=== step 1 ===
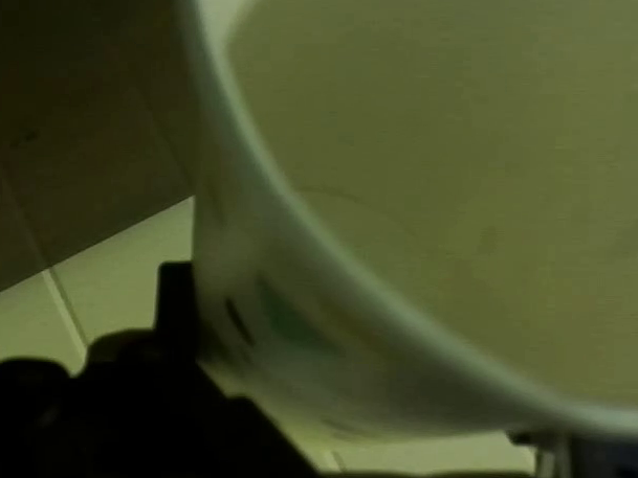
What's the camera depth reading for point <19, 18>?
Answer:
172 millimeters
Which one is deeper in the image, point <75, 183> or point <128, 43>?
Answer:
point <75, 183>
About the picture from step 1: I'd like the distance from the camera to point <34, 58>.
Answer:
191 millimeters
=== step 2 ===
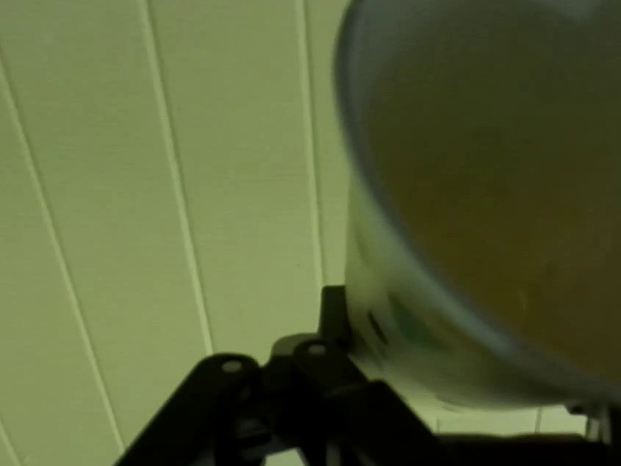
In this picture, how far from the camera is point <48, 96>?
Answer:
316 millimeters
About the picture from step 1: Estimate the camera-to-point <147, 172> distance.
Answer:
317 millimeters
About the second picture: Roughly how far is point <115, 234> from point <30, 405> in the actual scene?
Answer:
164 millimeters
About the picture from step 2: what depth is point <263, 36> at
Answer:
297 millimeters
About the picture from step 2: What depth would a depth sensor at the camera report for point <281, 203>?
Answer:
337 millimeters
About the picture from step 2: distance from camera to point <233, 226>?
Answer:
345 millimeters
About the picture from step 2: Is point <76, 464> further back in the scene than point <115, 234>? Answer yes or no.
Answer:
yes
